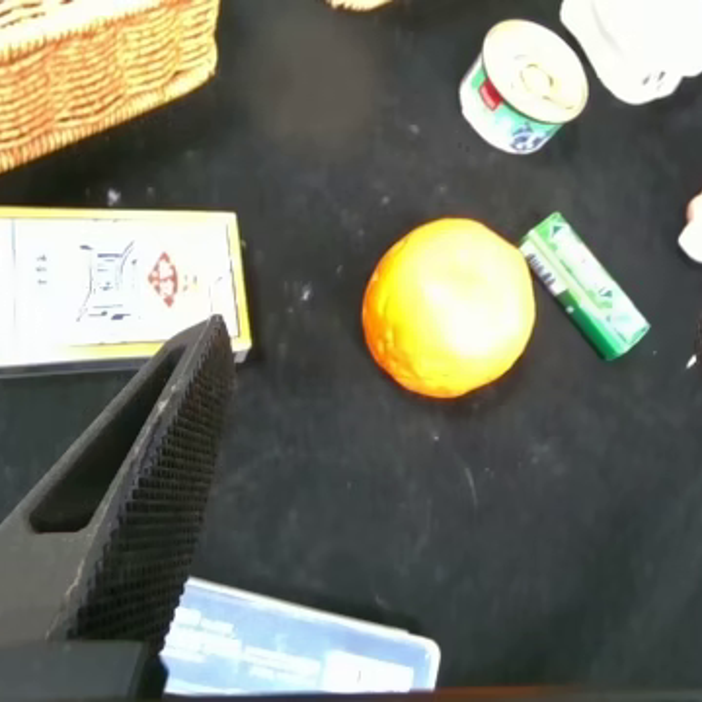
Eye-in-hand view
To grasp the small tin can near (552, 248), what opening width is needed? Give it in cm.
2.8
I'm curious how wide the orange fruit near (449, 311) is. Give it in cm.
7.2
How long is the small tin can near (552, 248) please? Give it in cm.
8.0
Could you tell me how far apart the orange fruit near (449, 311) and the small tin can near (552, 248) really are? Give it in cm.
11.7
